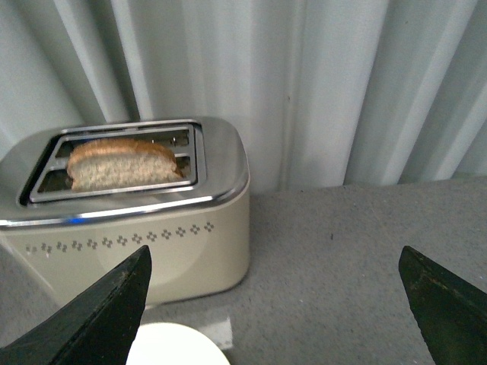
Q: For someone looking through this camera's viewfinder, is the toaster on their left or right?
A: left
Q: Were the toaster exchanged with an item placed at the very middle of the picture, in which direction, right or left, would the toaster be carried?
A: right
